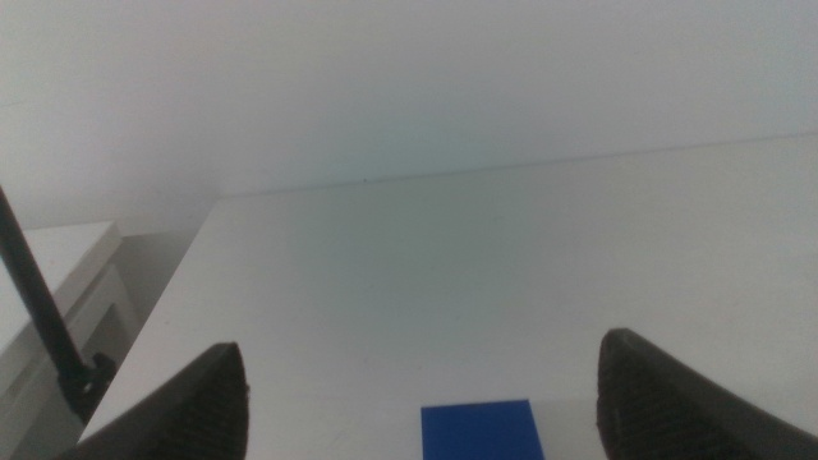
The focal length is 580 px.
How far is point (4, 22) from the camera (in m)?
0.545
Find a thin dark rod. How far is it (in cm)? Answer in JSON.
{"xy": [38, 307], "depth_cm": 45.0}
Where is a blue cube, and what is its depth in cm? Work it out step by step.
Pixel: (482, 429)
Edges: (422, 429), (536, 429)
Span in pixels = 536 − 422 = 114 px
Actual span ≈ 5.0 cm
Distance from the camera = focal length × actual span / span in pixels = 580 × 5.0 / 114 = 25.4 cm
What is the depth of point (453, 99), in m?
0.584
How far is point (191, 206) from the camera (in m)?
0.641
